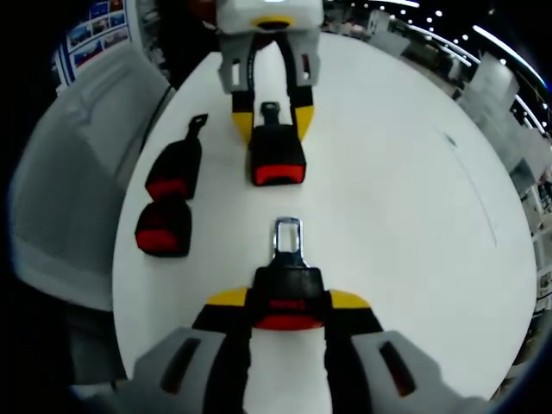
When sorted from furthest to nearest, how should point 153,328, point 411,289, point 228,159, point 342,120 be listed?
1. point 342,120
2. point 228,159
3. point 411,289
4. point 153,328

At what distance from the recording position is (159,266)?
0.445ft

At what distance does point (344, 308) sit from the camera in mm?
78

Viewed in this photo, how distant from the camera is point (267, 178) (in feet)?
0.546

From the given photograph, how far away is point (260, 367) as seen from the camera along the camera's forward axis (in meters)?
0.102

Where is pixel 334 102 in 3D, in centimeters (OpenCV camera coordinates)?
(9.2, -18.9, 26.6)

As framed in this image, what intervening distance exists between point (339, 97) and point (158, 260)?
0.364 meters

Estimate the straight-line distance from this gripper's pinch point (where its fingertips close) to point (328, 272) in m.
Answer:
0.040

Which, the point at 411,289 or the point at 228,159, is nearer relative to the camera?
the point at 411,289

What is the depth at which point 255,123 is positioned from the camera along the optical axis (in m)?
0.224

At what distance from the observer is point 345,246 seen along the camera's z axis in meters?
0.151

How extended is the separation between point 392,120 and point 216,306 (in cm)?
36.5

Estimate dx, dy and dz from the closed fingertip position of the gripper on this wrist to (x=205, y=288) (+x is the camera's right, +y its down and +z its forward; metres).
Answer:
(-0.065, 0.001, 0.005)

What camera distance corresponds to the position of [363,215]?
16.6cm

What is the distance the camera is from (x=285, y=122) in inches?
8.93

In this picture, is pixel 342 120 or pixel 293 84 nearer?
pixel 293 84

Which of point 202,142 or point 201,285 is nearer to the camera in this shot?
point 201,285

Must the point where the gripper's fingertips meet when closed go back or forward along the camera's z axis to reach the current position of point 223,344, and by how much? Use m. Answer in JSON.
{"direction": "back", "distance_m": 0.073}

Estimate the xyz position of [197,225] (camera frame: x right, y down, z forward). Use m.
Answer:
(-0.076, 0.013, 0.156)

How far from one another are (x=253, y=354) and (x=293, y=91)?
9.17 inches

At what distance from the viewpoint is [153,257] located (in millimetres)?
139

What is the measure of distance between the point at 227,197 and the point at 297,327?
0.423 ft

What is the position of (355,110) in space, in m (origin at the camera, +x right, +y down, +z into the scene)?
(0.127, -0.170, 0.257)

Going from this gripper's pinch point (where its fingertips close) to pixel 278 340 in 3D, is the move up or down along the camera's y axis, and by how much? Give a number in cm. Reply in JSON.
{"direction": "down", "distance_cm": 3.7}

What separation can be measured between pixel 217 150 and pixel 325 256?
0.546 feet

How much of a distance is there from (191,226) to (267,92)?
0.847 ft

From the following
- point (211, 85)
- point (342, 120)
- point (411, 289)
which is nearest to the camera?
point (411, 289)
